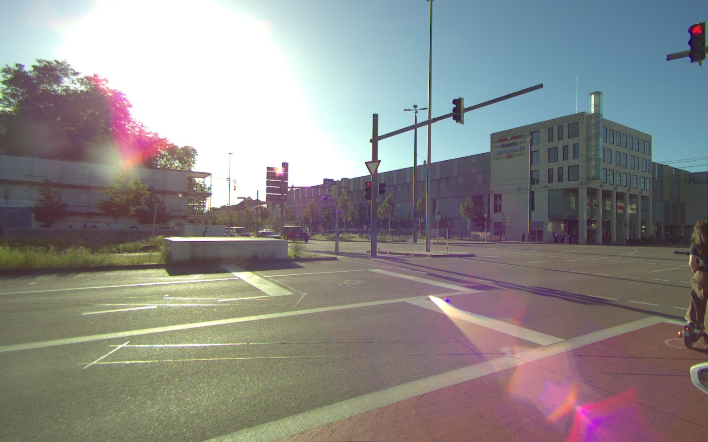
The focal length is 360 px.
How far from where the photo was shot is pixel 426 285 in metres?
8.41

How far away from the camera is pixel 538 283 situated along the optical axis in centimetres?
918

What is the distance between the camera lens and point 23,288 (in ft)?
23.6

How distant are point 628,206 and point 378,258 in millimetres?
75298

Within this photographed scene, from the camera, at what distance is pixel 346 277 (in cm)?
934

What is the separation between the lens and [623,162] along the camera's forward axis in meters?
68.4

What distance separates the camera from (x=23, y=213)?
119 feet

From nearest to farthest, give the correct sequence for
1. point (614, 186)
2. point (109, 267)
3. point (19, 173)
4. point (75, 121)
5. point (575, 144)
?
point (109, 267), point (19, 173), point (75, 121), point (575, 144), point (614, 186)

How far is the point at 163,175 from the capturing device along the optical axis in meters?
44.6

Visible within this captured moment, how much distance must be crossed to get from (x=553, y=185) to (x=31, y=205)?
236 ft

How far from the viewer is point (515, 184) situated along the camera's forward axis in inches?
2731

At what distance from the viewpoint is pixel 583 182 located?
198 feet

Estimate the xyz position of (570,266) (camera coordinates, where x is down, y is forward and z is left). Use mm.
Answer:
(1501, 13210, -7783)

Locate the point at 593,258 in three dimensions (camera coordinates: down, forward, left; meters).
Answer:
(1.59, 17.31, -11.28)

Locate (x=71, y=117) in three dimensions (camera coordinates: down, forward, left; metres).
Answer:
(-12.37, 44.07, 34.65)

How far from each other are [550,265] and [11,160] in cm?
4914

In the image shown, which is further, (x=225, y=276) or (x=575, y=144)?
(x=575, y=144)

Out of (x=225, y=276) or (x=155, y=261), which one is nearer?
(x=225, y=276)

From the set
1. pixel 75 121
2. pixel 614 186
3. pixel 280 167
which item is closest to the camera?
pixel 280 167

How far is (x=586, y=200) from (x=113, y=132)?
72034mm

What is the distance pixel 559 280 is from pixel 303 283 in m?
6.77

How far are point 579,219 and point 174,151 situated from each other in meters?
71.9

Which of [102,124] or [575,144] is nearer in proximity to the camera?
[102,124]
